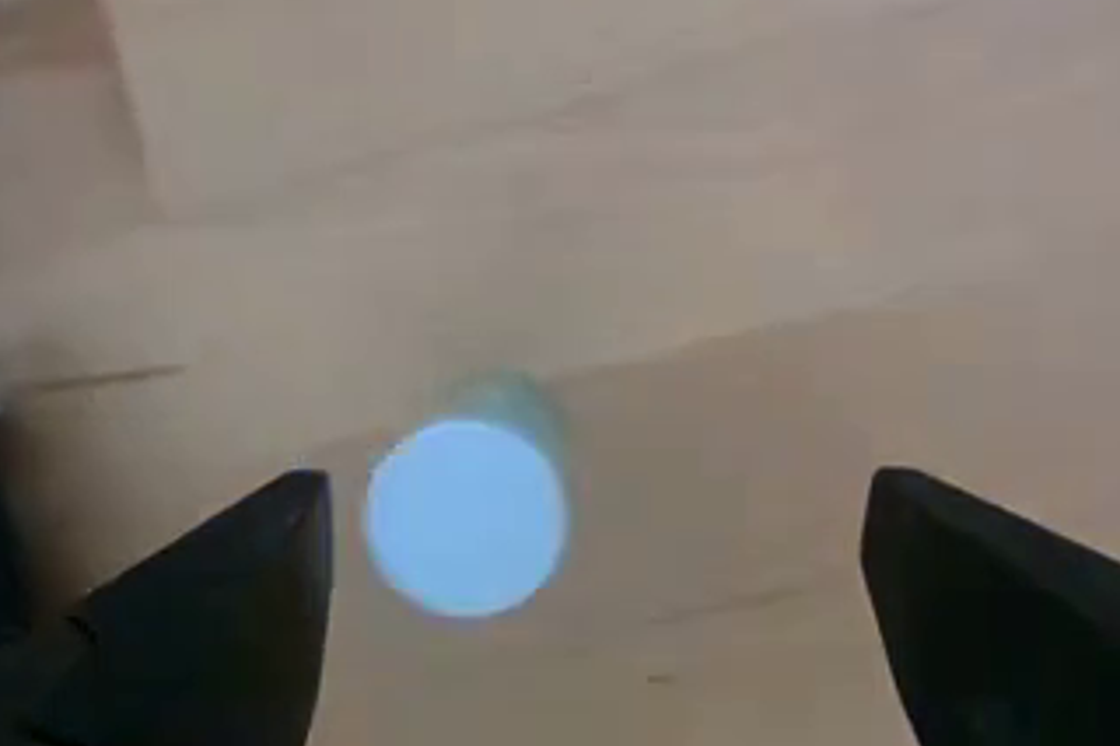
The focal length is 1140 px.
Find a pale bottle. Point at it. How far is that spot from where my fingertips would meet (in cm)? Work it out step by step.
Where the fingertips would meet: at (594, 531), depth ≈ 11.0 cm
Pale bottle: at (470, 509), depth ≈ 14.9 cm
Ahead = object depth − fingertip depth = 14.9 − 11.0 = 3.9 cm
Right of the fingertips ≈ -1.3 cm
Down from the fingertips ≈ 0.4 cm
Total distance = √(ahead² + right² + down²) = √(3.9² + (-1.3)² + 0.4²) = 4.1 cm
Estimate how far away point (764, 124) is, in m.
0.202
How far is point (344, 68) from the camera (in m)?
0.207
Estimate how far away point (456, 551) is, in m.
0.149
